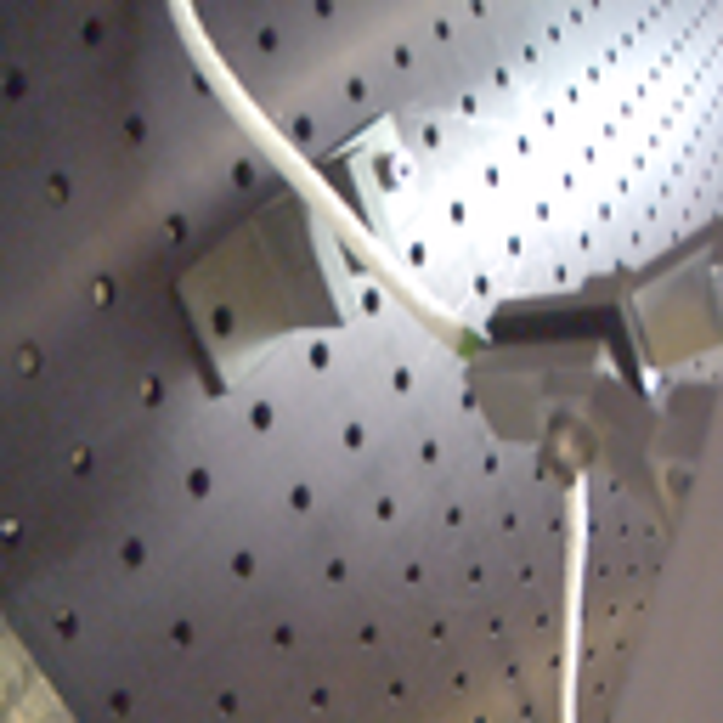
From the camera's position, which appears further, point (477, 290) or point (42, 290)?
point (477, 290)

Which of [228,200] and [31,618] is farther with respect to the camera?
[228,200]

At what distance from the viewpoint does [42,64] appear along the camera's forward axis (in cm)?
13.6

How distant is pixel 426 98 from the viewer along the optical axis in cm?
21.4

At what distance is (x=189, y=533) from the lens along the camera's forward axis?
0.168 meters

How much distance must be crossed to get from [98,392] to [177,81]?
70mm

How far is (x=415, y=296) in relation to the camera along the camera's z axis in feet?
0.431

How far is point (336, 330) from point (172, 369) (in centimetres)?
5.7

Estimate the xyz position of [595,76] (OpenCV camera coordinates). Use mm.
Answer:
(121, -115, 283)

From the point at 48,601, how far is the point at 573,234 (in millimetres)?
245

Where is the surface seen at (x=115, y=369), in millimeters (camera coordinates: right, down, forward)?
(-69, 1, 154)

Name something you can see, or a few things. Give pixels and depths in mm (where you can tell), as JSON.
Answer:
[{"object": "cable", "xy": [313, 189]}, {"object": "fixture", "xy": [279, 268], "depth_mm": 172}]

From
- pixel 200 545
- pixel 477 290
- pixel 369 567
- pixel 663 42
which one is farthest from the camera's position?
pixel 663 42

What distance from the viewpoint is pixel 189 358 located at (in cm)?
16.6

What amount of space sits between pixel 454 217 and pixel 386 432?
0.233 feet

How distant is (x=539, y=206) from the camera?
0.850 ft

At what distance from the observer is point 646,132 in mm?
311

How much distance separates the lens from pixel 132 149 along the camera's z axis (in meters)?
0.153
